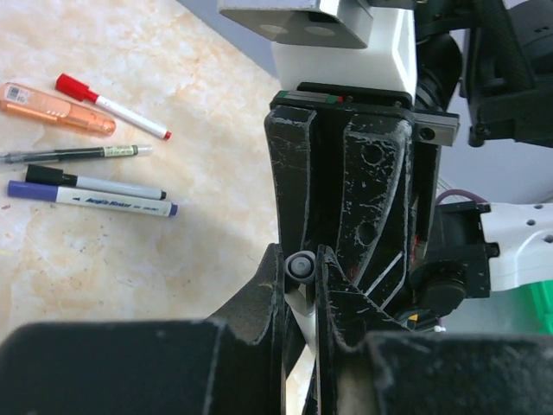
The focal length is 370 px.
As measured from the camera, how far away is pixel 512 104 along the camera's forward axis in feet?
0.602

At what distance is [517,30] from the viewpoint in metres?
0.189

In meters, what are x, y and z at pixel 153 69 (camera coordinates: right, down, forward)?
(-0.131, -0.147, 0.408)

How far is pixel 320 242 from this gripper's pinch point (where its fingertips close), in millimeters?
20

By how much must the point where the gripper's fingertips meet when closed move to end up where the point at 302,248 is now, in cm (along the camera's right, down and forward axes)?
(0.1, -0.1, 1.4)

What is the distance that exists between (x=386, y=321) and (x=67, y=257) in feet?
0.866

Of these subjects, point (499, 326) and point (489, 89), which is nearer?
point (489, 89)

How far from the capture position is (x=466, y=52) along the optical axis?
195 mm

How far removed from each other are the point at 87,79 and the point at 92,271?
0.187 metres

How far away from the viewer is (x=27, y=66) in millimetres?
332

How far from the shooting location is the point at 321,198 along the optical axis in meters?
0.161

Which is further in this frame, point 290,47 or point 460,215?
point 460,215

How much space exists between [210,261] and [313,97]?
8.65 inches

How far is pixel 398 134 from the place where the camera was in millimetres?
127

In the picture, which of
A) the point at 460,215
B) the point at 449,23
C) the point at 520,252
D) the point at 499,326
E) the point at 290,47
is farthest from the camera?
the point at 499,326

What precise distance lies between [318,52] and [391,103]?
0.113 ft

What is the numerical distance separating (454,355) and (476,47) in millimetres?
205

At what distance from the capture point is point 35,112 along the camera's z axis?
31.1 centimetres

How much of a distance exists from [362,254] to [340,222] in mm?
16

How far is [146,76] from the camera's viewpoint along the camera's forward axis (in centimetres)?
39.8

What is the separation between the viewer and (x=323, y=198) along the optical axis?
0.162 meters

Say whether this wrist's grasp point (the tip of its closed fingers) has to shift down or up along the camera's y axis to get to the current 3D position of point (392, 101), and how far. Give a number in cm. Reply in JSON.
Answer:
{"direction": "up", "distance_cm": 6.0}

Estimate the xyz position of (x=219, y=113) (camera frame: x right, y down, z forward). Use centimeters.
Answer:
(-6.4, -10.6, 42.9)

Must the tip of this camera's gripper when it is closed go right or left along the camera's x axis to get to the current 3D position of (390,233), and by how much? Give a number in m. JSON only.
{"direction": "right", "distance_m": 0.039}

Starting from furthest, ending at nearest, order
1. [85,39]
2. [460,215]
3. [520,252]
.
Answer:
1. [85,39]
2. [460,215]
3. [520,252]

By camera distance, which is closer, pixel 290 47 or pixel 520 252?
pixel 290 47

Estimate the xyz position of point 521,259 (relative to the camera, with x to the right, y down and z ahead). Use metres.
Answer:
(0.203, 0.043, 0.293)
